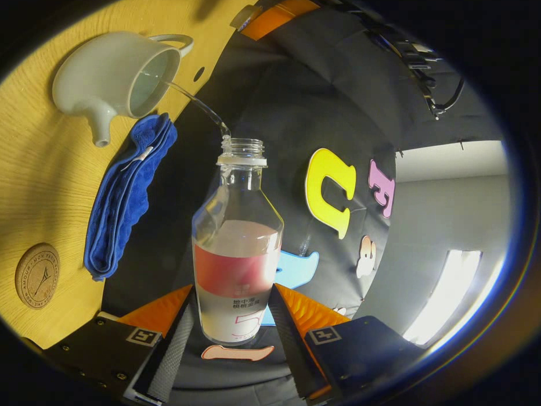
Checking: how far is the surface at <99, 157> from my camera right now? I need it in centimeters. 15.9 cm
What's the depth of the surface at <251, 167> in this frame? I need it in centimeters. 10.8 cm
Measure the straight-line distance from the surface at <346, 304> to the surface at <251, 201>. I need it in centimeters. 112.6 cm
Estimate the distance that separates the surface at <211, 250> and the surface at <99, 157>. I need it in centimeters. 21.8 cm
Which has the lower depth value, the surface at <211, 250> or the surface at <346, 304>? the surface at <211, 250>
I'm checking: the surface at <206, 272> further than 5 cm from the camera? yes
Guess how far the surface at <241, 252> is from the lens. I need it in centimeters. 9.7 cm
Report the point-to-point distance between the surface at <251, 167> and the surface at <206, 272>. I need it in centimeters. 7.7 cm
